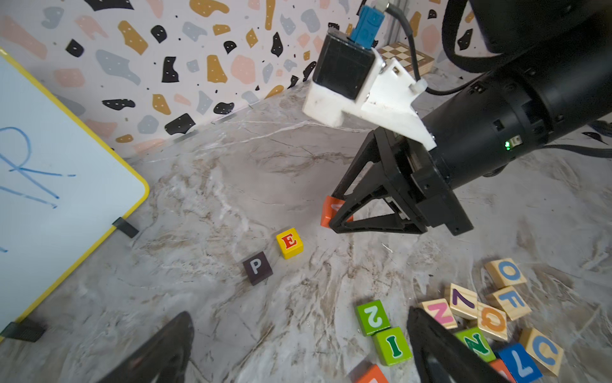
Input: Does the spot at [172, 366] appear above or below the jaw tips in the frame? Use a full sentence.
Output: In the frame, the spot at [172, 366] is below the jaw tips.
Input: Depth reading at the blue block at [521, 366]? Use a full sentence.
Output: From the lens, the blue block at [521, 366] is about 8.6 inches away.
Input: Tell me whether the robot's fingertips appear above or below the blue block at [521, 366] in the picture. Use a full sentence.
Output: The robot's fingertips appear above the blue block at [521, 366] in the picture.
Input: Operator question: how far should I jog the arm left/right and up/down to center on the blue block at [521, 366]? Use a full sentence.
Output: To point right at the blue block at [521, 366], I need to shift 8.9 inches right and 6.1 inches down.
